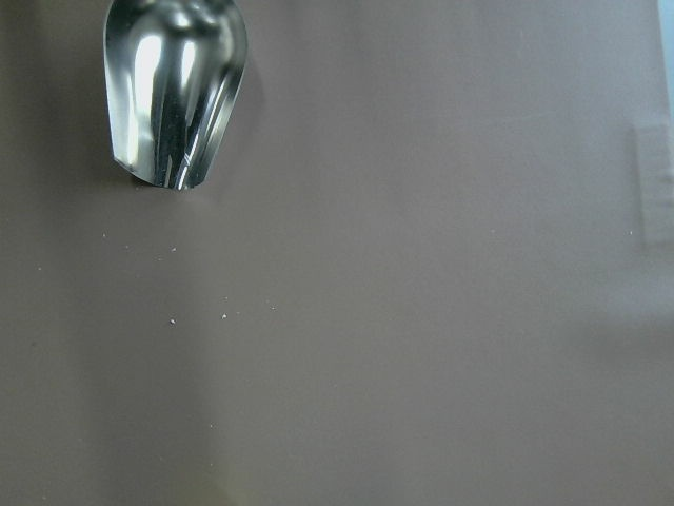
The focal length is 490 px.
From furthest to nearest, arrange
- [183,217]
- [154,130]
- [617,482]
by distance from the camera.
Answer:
1. [617,482]
2. [183,217]
3. [154,130]

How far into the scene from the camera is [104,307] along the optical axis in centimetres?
37.2

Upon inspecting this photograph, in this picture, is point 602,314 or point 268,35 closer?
point 268,35

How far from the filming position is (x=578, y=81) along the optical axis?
15.12 inches

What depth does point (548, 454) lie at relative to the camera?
39.8cm

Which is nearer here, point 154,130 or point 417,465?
point 154,130

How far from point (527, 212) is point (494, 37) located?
0.139m

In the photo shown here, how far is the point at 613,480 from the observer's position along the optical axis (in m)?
0.403

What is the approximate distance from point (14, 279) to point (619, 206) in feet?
1.559

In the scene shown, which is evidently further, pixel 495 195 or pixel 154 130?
pixel 495 195

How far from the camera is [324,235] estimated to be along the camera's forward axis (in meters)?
0.379

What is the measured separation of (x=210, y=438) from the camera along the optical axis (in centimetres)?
38.1

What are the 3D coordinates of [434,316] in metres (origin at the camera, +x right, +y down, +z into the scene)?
(0.076, 0.052, 0.387)

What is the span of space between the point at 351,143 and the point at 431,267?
4.53 inches

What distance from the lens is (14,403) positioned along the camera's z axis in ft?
1.218

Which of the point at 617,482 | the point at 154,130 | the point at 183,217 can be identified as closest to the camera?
the point at 154,130

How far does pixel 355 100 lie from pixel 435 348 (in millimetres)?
204

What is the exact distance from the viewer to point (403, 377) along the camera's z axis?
0.388 m

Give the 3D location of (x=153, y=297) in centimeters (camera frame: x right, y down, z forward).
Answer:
(-14.2, 3.6, 37.3)

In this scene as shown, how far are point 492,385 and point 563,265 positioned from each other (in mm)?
112

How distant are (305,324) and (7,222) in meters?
0.237

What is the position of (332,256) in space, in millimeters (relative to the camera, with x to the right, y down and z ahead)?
(-5, 4, 380)

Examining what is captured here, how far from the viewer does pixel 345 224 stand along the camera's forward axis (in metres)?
0.379
